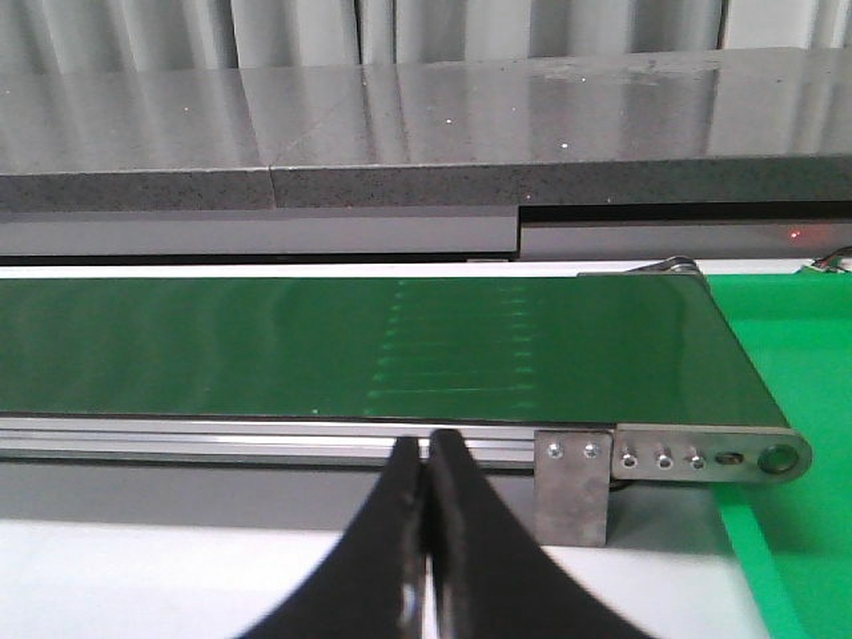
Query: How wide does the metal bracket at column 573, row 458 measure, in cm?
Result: 3.3 cm, roughly.
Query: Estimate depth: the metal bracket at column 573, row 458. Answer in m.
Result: Approximately 0.294 m.
